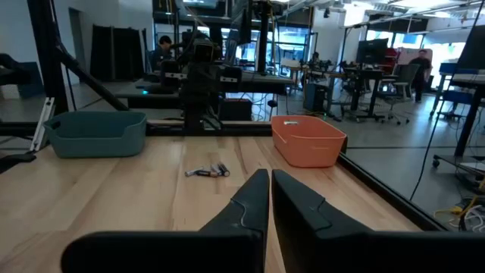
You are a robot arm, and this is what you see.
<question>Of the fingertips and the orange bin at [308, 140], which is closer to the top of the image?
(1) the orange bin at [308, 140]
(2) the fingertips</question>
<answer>1</answer>
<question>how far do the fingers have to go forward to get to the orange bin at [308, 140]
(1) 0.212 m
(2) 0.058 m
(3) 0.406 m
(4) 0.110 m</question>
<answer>3</answer>
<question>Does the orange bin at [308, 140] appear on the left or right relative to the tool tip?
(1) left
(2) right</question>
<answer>2</answer>
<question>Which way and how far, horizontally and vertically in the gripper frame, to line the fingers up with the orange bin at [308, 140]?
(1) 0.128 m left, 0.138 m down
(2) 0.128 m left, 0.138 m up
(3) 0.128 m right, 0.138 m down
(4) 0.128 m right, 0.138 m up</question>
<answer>3</answer>
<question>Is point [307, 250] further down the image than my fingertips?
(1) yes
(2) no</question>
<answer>1</answer>
